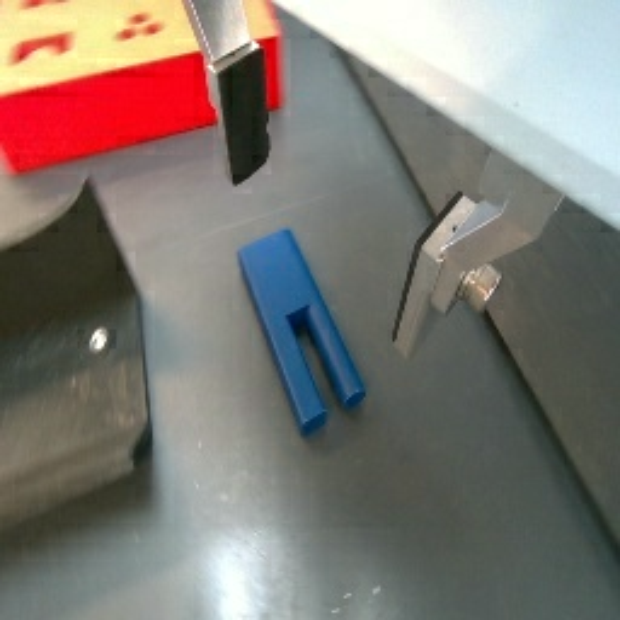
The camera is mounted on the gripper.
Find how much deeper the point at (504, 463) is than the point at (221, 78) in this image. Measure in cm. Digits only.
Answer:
6.0
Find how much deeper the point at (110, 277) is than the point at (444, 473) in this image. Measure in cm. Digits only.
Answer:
3.2
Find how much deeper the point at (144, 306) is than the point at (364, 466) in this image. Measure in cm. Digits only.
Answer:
4.7
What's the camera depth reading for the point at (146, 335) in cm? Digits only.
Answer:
23.5
